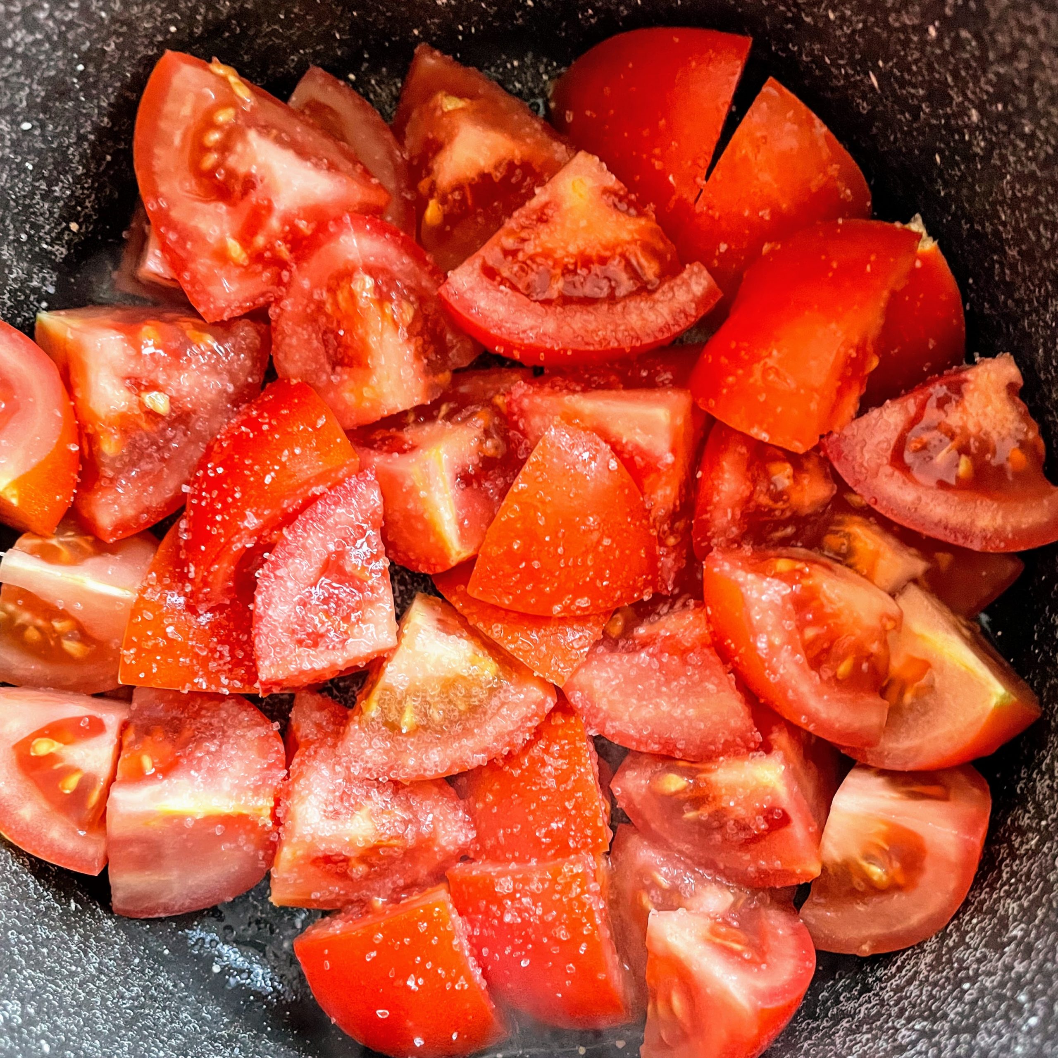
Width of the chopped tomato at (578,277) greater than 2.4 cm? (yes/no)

Yes.

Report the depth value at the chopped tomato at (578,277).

The chopped tomato at (578,277) is at a depth of 25.6 cm.

